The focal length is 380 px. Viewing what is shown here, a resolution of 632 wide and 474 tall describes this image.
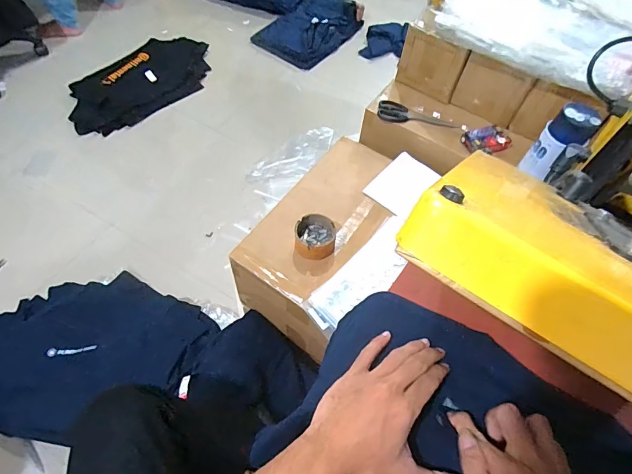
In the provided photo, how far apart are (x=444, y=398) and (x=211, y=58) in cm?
183.4

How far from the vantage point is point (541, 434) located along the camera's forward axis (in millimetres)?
357

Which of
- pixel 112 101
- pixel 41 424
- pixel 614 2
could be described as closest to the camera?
pixel 614 2

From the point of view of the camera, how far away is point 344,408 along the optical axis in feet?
1.205

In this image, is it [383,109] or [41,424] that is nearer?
[383,109]

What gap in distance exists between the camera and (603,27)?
724 millimetres

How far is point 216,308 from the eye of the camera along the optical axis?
46.58 inches

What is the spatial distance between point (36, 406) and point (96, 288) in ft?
1.209

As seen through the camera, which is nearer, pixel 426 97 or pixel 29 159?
pixel 426 97

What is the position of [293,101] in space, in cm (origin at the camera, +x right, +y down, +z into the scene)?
(-11.0, -65.1, 183.8)

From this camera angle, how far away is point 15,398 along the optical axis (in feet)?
3.659

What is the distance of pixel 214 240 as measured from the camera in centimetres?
139.0

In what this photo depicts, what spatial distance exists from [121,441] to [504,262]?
56.4 centimetres

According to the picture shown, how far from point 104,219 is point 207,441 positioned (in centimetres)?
92.1

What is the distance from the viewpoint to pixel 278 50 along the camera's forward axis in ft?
5.906

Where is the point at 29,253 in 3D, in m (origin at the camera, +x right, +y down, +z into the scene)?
(-0.998, 0.058, 1.336)

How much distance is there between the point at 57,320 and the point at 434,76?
1307 millimetres

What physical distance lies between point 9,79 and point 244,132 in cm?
94.4

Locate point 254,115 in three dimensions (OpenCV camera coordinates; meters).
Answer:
(-0.295, -0.580, 1.825)

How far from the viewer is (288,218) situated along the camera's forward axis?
0.803 meters

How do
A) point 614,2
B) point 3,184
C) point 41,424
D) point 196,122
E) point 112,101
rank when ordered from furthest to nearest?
1. point 196,122
2. point 112,101
3. point 3,184
4. point 41,424
5. point 614,2

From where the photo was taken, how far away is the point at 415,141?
0.875m

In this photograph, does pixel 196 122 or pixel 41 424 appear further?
pixel 196 122
